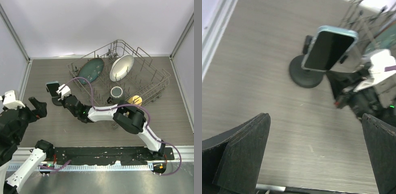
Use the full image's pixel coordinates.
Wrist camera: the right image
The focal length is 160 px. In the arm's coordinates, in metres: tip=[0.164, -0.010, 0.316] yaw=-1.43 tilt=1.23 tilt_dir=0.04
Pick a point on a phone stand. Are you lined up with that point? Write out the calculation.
Phone stand: at (306, 77)
Where the gripper would land, going straight down: (286, 140)
Offset right in the picture ~ 0.045 m
Offset up in the picture ~ 0.184 m
Picture right, in the arm's axes = (cos(yaw), sin(yaw)) = (cos(-1.43), sin(-1.43)) = (0.140, -0.990)
Picture up, in the arm's axes = (-sin(yaw), cos(yaw)) = (0.990, 0.140)
Move = offset right * picture right + offset up * picture up = 0.045 * (0.140, -0.990) + 0.184 * (0.990, 0.140) = (0.188, -0.019) m
Target = tip + move = (0.164, -0.010) + (0.188, -0.019) = (0.352, -0.029) m
Distance to move = sqrt(0.188**2 + (-0.019)**2) = 0.189 m
Lined up (within 0.02 m)? 0.189 >= 0.02, so no
